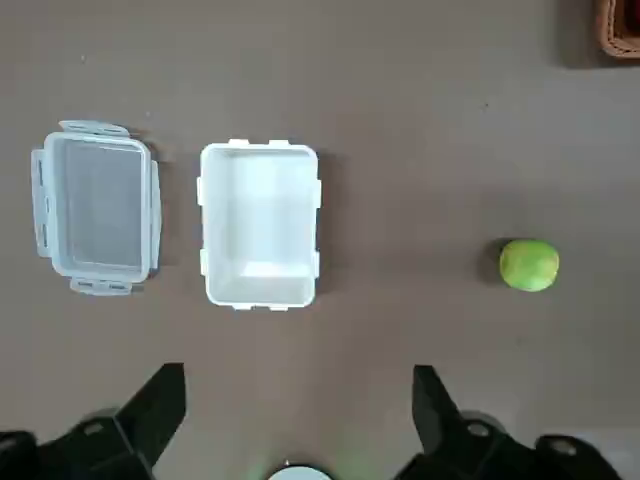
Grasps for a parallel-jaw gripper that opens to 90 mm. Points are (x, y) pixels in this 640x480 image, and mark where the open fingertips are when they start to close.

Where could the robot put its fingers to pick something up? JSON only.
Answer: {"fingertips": [[528, 293], [534, 236]]}

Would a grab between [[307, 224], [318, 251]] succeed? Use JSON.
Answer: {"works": false, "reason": "too_narrow"}

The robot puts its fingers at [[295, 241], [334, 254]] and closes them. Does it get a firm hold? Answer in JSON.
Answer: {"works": true}

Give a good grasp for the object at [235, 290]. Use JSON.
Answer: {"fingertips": [[298, 239], [328, 237]]}

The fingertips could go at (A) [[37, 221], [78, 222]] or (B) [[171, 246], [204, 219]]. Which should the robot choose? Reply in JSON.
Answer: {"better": "A", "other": "misses"}

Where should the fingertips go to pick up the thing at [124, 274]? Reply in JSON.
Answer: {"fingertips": [[39, 213], [76, 212]]}

